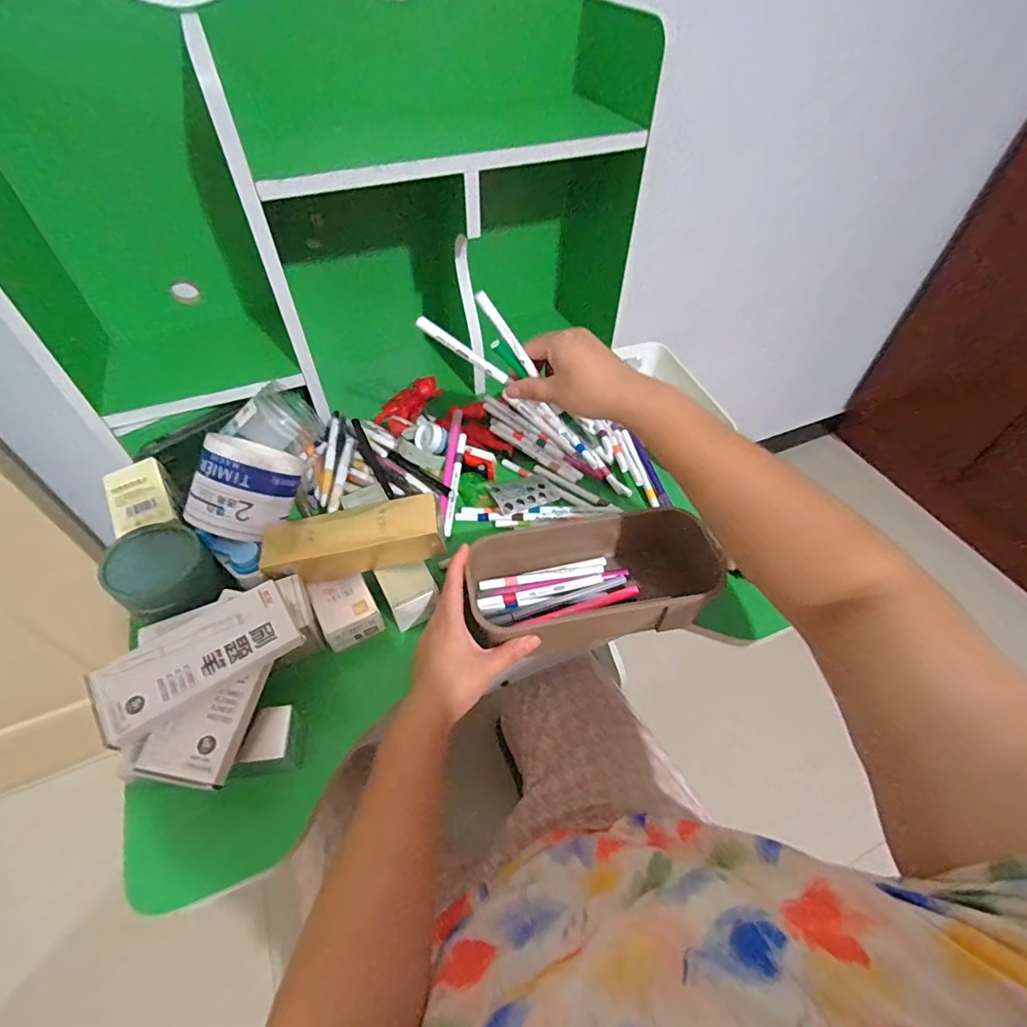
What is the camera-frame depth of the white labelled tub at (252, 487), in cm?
54.6
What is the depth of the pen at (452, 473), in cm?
64.6
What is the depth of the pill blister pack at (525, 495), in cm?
63.7
